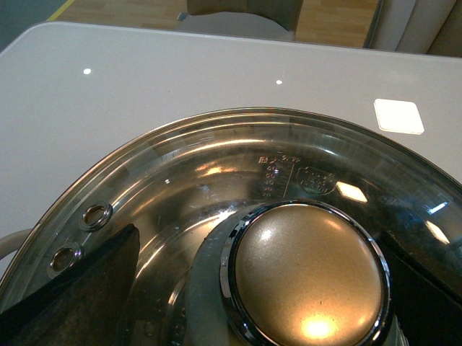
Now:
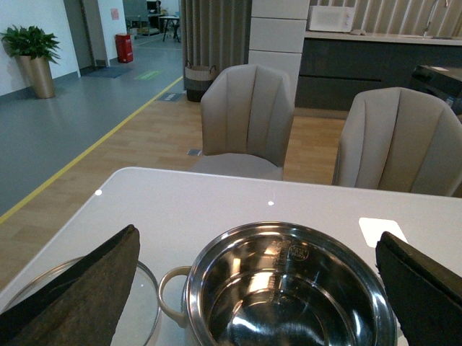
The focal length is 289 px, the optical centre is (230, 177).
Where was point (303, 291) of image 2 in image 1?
hidden
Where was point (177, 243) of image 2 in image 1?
[109, 148]
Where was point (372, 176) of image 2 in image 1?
[422, 41]
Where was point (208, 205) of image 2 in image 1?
[169, 82]
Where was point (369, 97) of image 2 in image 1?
out of view
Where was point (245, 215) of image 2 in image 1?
[226, 99]
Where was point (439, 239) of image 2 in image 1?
out of view
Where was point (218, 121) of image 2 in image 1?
out of view
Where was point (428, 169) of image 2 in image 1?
out of view
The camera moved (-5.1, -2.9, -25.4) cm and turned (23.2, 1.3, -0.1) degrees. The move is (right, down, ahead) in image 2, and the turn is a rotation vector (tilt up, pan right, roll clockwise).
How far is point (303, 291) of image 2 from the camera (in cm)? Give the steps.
In image 1: hidden, so can't triangulate
Depth ≈ 41.8 cm
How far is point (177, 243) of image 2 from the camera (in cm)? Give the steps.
In image 1: (109, 148)
Lens distortion: small
Without the rotation = (109, 148) rotated by (-23.2, -1.3, 0.1) degrees = (96, 268)
Parallax in x = 96 − 177 = -81 px
Pixels from centre = 96 − 230 = -134 px
Depth = (focal length × move right − pixels from centre × move ahead) ÷ parallax = (289 × (-5.1) − (-134) × (-25.4)) ÷ (-81) = (-1473.9 − 3403.6) ÷ (-81) = -4877.5 ÷ (-81) = 60.2 cm
